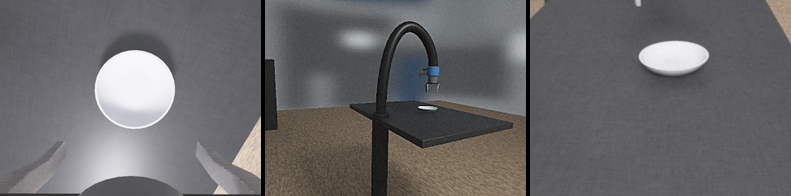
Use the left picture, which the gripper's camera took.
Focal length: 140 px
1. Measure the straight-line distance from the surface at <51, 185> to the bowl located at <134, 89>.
Best guess: 0.268 metres.
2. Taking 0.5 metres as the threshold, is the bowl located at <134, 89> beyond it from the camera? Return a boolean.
False
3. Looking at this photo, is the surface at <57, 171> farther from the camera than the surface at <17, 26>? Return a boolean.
True
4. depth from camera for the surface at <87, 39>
It's about 0.212 metres away.
